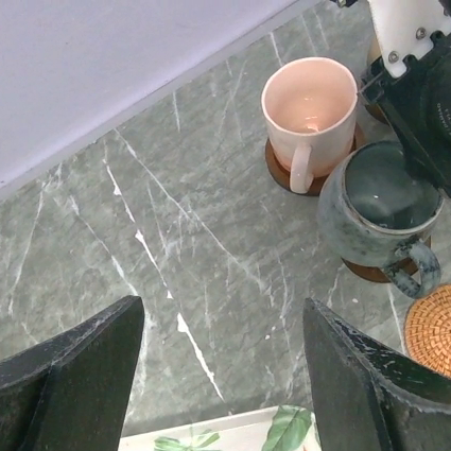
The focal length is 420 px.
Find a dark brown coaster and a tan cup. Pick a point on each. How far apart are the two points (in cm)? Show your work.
Dark brown coaster: at (280, 175), depth ≈ 45.6 cm
Tan cup: at (309, 98), depth ≈ 43.1 cm
Difference across the image ≈ 8.1 cm
Depth difference = 45.6 − 43.1 = 2.5 cm
Straight-line distance = √(difference across the image² + depth difference²) = √(8.1² + 2.5²) = 8.5 cm
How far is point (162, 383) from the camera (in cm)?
42.4
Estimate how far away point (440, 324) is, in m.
0.378
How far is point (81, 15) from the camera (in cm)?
44.9
